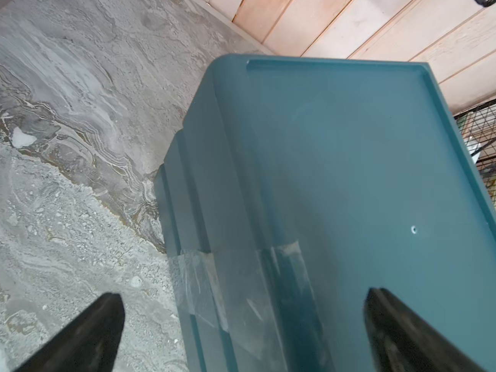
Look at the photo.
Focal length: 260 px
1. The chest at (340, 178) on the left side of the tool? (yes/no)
No
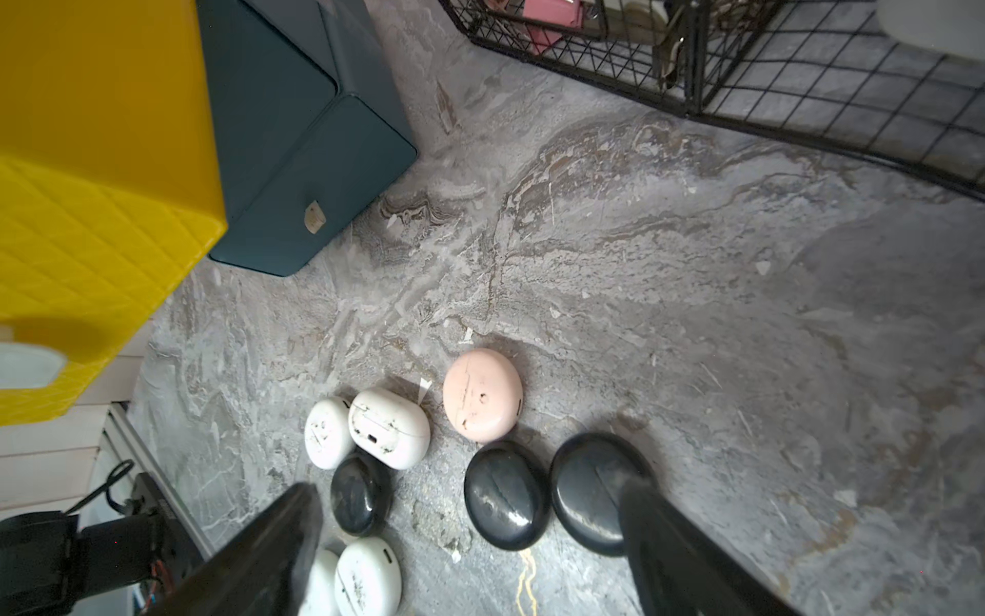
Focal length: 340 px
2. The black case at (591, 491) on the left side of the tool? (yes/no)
No
